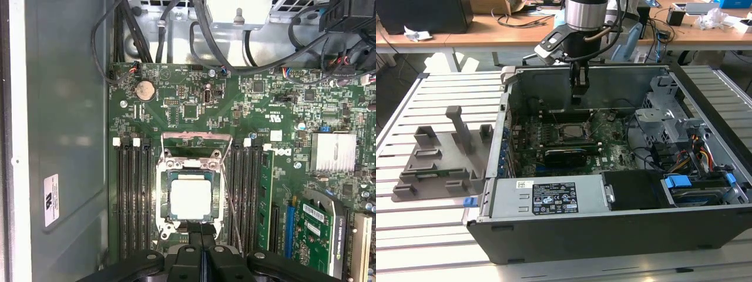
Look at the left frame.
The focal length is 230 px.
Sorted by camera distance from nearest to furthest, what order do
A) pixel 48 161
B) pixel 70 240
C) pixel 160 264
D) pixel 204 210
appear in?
pixel 160 264 → pixel 48 161 → pixel 70 240 → pixel 204 210

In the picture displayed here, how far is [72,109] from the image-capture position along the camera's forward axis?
0.171 metres

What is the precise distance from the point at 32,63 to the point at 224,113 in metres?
0.188

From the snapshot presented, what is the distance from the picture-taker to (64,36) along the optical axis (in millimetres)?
153

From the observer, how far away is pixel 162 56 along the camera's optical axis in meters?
0.266

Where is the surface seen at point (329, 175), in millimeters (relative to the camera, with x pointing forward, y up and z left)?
(268, -36, -165)

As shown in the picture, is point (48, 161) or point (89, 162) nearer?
point (48, 161)

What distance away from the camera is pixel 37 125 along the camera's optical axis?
0.382 ft

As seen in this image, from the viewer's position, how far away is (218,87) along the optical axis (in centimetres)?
25.6

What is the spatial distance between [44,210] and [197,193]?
15.2cm

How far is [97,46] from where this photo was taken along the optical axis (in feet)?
0.723

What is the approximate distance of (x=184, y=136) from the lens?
251mm

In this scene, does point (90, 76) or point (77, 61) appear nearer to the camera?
point (77, 61)

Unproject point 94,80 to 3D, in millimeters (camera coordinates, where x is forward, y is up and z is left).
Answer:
(216, 59, 87)

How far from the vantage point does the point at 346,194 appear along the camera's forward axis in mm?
269

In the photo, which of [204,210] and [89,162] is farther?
[204,210]

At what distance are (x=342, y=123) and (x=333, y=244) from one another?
13.7 centimetres

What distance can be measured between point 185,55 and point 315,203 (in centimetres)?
20.8

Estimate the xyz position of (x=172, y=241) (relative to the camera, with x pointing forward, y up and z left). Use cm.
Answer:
(26.6, -11.1, 1.7)

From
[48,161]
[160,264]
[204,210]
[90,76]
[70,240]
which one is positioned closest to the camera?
[160,264]

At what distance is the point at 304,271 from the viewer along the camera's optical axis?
9.5cm

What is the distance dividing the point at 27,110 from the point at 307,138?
26.3cm

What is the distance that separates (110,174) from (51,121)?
0.126 m
